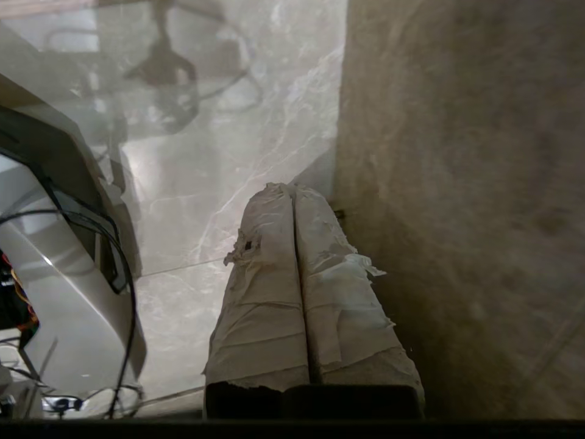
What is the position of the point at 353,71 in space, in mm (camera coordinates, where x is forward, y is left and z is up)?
(700, -106, 259)

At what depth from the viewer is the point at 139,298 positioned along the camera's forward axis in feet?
3.12

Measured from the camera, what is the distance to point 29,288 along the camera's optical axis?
51.6 centimetres

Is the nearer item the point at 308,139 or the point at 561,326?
the point at 561,326

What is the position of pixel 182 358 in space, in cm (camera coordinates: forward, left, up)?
(115.7, 33.3, -41.9)

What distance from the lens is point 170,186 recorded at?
2.532ft

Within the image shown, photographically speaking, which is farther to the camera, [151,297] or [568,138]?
[151,297]

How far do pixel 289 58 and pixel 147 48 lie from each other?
0.771ft

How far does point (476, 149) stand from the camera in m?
0.47

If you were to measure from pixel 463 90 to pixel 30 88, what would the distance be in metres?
0.61

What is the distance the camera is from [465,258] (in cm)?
51.9

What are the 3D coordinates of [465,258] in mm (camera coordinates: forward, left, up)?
(520, -219, -50)

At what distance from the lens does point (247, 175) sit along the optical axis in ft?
2.65

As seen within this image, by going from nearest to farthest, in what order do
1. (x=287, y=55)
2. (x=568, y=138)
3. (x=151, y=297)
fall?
(x=568, y=138) < (x=287, y=55) < (x=151, y=297)

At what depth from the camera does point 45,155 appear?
48.3cm

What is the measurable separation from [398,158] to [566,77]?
0.972ft

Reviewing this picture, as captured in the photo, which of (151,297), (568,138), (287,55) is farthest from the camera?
(151,297)

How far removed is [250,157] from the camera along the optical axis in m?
0.78

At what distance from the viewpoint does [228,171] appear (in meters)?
0.79

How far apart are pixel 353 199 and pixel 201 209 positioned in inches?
12.60

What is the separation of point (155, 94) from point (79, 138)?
0.15 m

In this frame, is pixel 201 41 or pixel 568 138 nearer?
pixel 568 138

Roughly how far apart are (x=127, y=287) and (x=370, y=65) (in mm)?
548
